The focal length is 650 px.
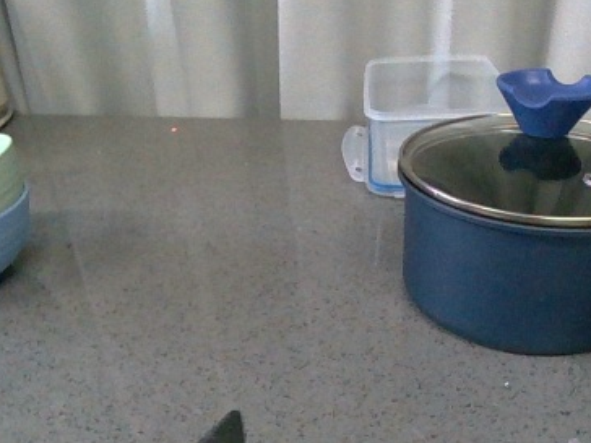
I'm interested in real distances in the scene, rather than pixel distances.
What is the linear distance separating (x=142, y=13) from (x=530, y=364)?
617 mm

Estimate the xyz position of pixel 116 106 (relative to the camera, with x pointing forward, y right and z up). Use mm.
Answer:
(846, -219, 141)

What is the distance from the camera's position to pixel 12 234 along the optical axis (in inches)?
17.46

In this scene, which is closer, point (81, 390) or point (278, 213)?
point (81, 390)

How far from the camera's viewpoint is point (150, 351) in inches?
15.02

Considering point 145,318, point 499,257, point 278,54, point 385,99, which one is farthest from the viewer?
point 278,54

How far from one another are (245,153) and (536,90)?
36.2 cm

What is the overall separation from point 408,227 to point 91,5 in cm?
56.0

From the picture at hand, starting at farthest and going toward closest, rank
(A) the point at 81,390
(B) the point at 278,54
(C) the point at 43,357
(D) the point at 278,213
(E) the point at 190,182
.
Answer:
(B) the point at 278,54
(E) the point at 190,182
(D) the point at 278,213
(C) the point at 43,357
(A) the point at 81,390

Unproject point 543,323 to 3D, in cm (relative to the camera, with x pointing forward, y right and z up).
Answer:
(33.9, 13.6, -5.6)

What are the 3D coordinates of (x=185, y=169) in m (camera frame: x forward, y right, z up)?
(0.645, -0.103, 0.049)

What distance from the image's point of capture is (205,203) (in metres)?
0.570

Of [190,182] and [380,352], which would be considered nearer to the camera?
[380,352]

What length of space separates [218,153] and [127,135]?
0.418 ft

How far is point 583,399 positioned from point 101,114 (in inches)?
26.36

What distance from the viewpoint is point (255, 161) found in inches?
25.92

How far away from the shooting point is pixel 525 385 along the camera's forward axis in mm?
330

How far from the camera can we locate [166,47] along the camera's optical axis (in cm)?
77.9

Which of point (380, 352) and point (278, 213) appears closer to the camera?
point (380, 352)

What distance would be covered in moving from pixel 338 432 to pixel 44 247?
302mm

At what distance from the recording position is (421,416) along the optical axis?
1.038 feet

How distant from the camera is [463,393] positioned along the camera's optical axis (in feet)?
1.079

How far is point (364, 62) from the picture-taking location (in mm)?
751
